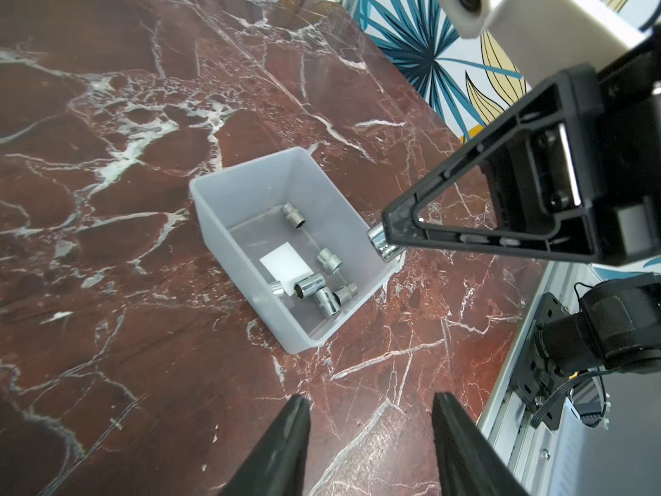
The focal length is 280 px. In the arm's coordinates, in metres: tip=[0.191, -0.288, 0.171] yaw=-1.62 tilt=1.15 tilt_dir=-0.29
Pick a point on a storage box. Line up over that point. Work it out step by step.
Storage box: pixel (249, 188)
Spot straight below the gripper: (271, 433)
Gap right in the image ≈ -0.064 m
Gap up in the image ≈ 0.171 m
Image right, in the arm's axes = (cos(yaw), sin(yaw)) = (cos(-1.62), sin(-1.62)) = (-0.049, -0.999)
Image up, in the arm's axes = (-sin(yaw), cos(yaw)) = (0.999, -0.049)
Move = gap right × image right + gap up × image up = -0.064 × (-0.049, -0.999) + 0.171 × (0.999, -0.049) = (0.174, 0.056) m
Target = tip + move = (0.191, -0.288) + (0.174, 0.056) = (0.365, -0.232) m
Length of the move = √(0.174² + 0.056²) = 0.183 m
Lined up before moving (within 0.02 m)? 0.183 ≥ 0.02, so no
